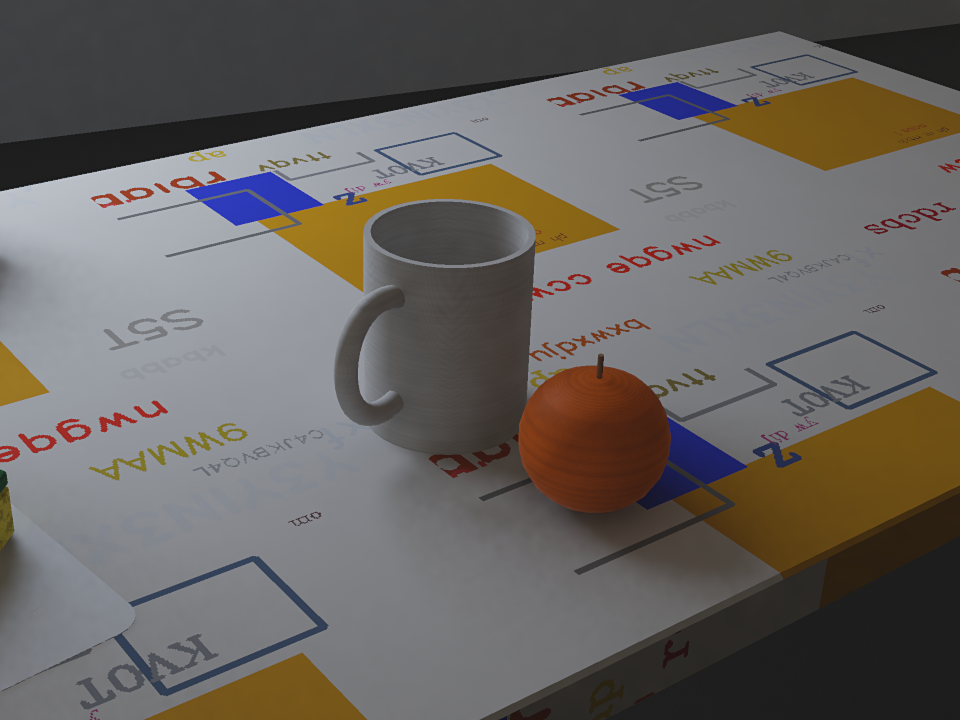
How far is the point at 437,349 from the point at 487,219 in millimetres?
76

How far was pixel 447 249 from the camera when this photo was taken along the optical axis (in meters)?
0.685

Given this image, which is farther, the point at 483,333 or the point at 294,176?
the point at 294,176

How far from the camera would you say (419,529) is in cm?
60.3

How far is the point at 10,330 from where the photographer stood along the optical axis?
29.21 inches

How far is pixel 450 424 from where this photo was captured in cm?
64.6

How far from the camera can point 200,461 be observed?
2.107ft

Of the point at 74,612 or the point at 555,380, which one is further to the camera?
the point at 555,380

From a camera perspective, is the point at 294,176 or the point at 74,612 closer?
the point at 74,612

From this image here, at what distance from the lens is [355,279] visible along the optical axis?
80.7 centimetres

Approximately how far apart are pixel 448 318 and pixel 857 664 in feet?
4.240

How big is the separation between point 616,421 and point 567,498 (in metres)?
0.038

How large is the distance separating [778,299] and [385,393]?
25.6cm

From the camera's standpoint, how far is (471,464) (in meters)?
0.647

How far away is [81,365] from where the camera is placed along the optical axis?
28.07 inches

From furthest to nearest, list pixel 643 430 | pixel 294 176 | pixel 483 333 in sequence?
1. pixel 294 176
2. pixel 483 333
3. pixel 643 430

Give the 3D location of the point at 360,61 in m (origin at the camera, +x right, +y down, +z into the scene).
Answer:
(-0.278, -0.693, 3.482)

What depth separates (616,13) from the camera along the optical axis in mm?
3744

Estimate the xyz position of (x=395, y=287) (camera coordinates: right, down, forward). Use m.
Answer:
(-0.035, -0.030, 0.621)

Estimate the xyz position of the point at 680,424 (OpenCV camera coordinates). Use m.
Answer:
(0.091, 0.029, 0.683)

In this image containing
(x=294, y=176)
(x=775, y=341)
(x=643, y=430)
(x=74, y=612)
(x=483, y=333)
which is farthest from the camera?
(x=294, y=176)

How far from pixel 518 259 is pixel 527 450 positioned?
0.268 ft

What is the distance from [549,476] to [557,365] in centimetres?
14.2
